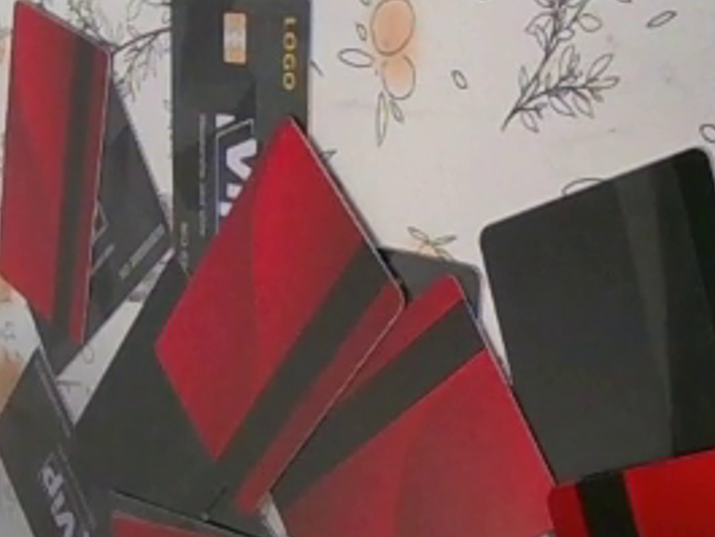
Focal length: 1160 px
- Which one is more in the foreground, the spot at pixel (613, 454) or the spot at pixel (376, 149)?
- the spot at pixel (613, 454)
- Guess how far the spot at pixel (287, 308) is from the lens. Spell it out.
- twenty-seven centimetres
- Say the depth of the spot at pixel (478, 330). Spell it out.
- twenty-two centimetres
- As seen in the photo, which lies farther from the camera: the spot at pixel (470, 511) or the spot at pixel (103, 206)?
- the spot at pixel (103, 206)
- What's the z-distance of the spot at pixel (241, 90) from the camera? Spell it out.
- twenty-eight centimetres
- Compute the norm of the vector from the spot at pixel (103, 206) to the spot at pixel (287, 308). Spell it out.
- eight centimetres
